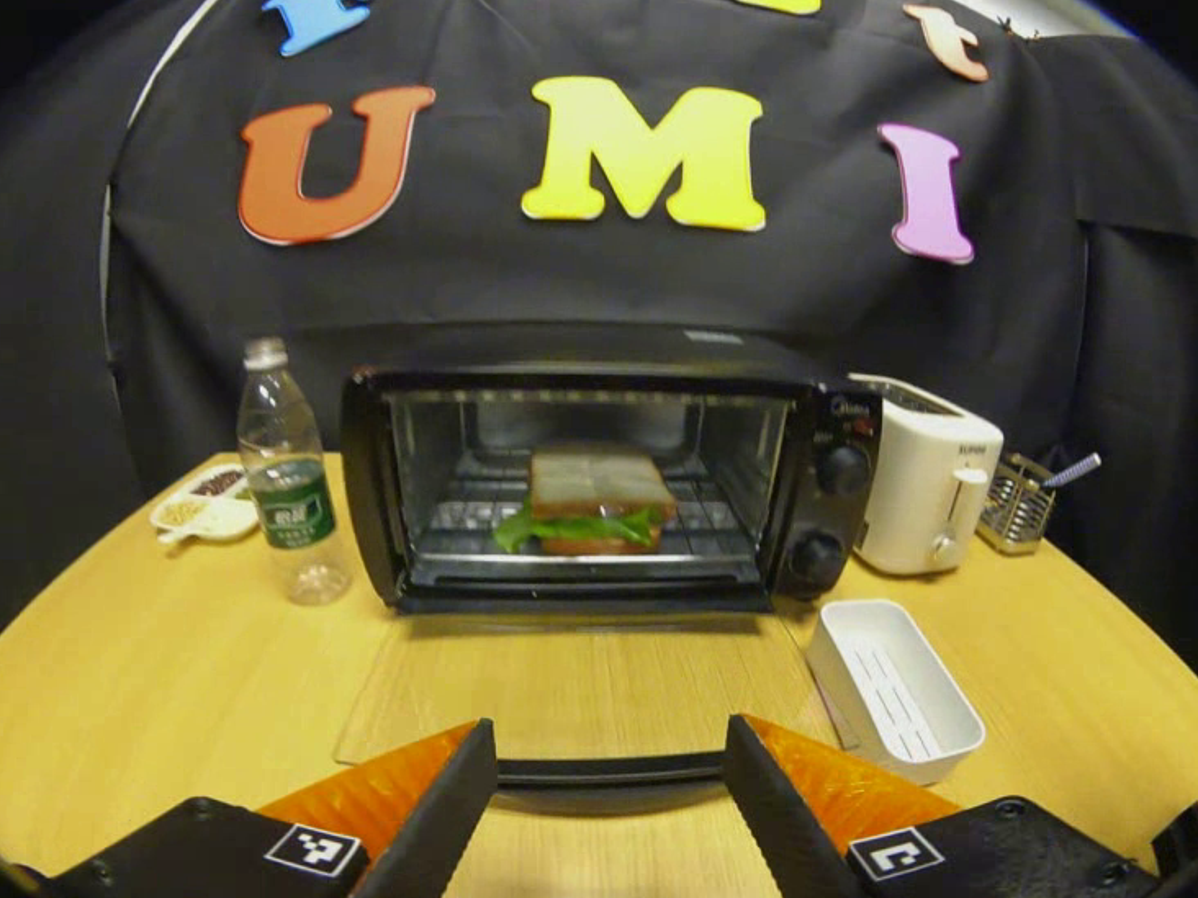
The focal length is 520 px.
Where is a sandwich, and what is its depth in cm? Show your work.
Pixel: (596, 512)
Edges: (525, 499), (676, 504)
Apparent span = √((676 − 525)² + (504 − 499)²) = 151 px
Actual span ≈ 9.7 cm
Distance from the camera = focal length × actual span ÷ apparent span = 520 × 9.7 ÷ 151 = 33.4 cm
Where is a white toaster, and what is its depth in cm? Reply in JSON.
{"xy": [936, 455], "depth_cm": 34.8}
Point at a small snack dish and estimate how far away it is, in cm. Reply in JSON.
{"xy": [909, 725], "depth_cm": 25.0}
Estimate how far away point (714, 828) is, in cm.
21.4
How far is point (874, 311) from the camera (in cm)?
64.0
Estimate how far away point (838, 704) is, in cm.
26.2
